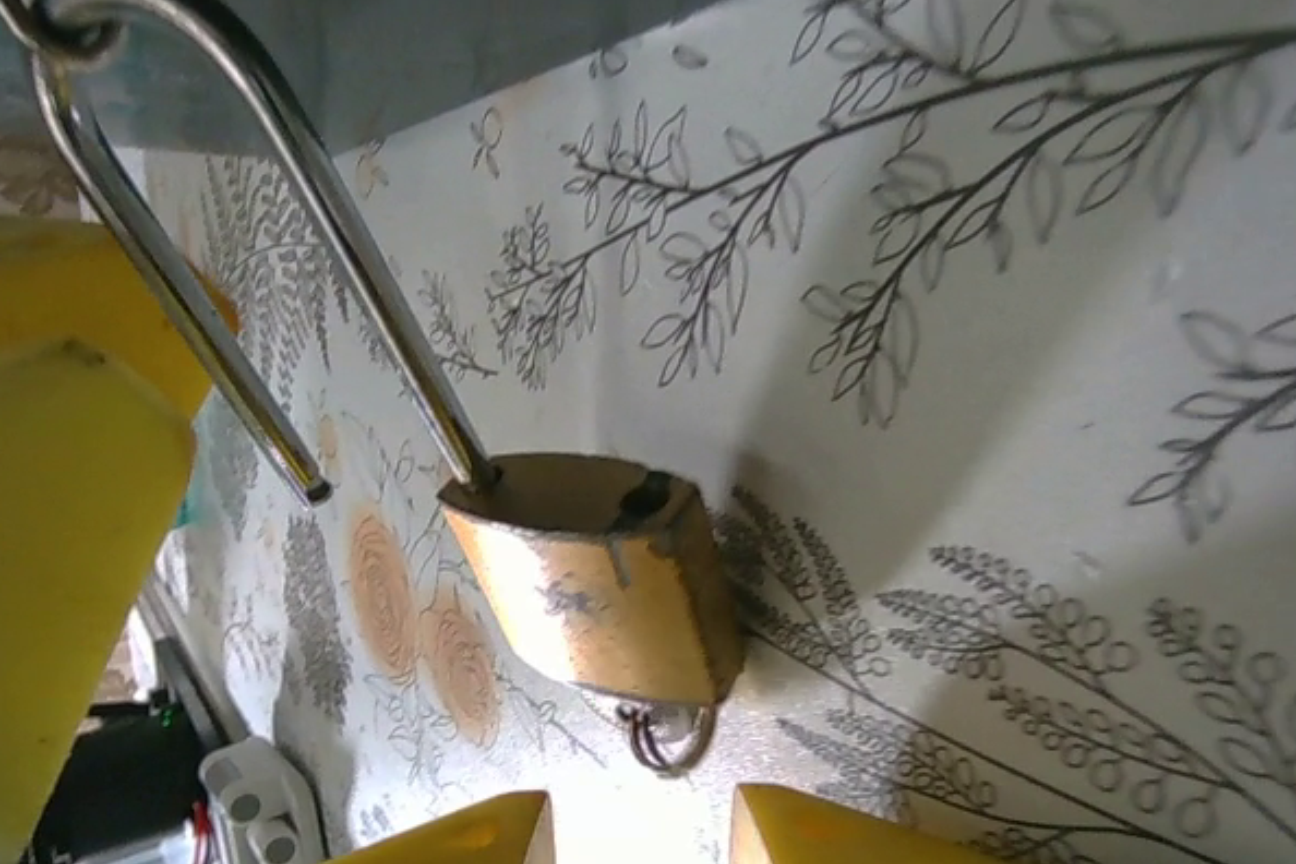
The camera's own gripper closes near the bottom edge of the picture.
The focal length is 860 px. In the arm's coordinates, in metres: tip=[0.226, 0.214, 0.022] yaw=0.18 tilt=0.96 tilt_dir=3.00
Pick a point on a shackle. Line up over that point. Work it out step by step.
Shackle: at (372, 289)
Going straight down, the gripper lands at: (743, 789)
Gap right in the image ≈ -0.012 m
Gap up in the image ≈ 0.058 m
Image right, in the arm's axes = (cos(yaw), sin(yaw)) = (cos(0.18), sin(0.18)) = (0.984, 0.179)
Image up, in the arm's axes = (-sin(yaw), cos(yaw)) = (-0.179, 0.984)
Move = gap right · image right + gap up · image up = -0.012 · (0.984, 0.179) + 0.058 · (-0.179, 0.984) = (-0.022, 0.055) m
Target = tip + move = (0.226, 0.214) + (-0.022, 0.055) = (0.204, 0.269) m
Distance to move = √((-0.022)² + 0.055²) = 0.059 m
Already lined up (within 0.02 m)? 0.059 ≥ 0.02, so no
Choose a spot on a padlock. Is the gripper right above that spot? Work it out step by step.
Padlock: at (590, 574)
Going straight down, the gripper lands at: (743, 789)
Gap right in the image ≈ 0.000 m
Gap up in the image ≈ 0.030 m
Image right, in the arm's axes = (cos(yaw), sin(yaw)) = (cos(0.18), sin(0.18)) = (0.984, 0.179)
Image up, in the arm's axes = (-sin(yaw), cos(yaw)) = (-0.179, 0.984)
Move = gap right · image right + gap up · image up = 0.000 · (0.984, 0.179) + 0.030 · (-0.179, 0.984) = (-0.005, 0.030) m
Target = tip + move = (0.226, 0.214) + (-0.005, 0.030) = (0.221, 0.244) m
Distance to move = √((-0.005)² + 0.030²) = 0.030 m
Lined up (within 0.02 m)? 0.030 ≥ 0.02, so no
